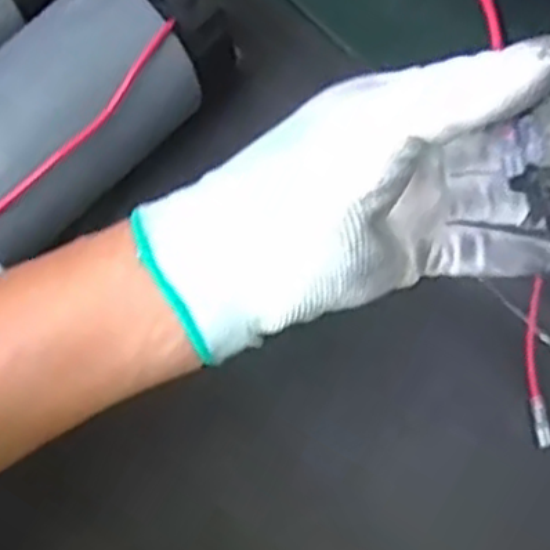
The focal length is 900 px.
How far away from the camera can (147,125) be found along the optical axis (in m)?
0.427

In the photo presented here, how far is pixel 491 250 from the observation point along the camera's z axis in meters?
0.388

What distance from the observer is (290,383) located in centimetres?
43.3

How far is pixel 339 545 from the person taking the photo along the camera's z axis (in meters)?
0.431

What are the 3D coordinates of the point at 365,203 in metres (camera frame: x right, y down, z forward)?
(0.030, -0.023, 0.317)

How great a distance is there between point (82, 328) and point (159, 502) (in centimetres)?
12.5

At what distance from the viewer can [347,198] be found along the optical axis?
315mm

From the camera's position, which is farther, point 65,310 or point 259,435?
point 259,435

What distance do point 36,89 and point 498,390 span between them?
258 millimetres

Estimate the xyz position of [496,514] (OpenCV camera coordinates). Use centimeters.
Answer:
(10.6, 11.6, 43.6)

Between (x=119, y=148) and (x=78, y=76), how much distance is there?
38mm

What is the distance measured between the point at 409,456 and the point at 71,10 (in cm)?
26.2

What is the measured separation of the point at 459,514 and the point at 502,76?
21.3 cm

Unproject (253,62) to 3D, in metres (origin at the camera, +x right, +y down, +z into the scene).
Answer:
(-0.013, -0.109, 0.487)

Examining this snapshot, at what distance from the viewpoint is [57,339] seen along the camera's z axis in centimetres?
31.8

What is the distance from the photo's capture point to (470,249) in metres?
0.388

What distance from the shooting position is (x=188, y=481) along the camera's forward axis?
414 mm

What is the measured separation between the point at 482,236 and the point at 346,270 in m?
0.086

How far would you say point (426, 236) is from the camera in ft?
1.210
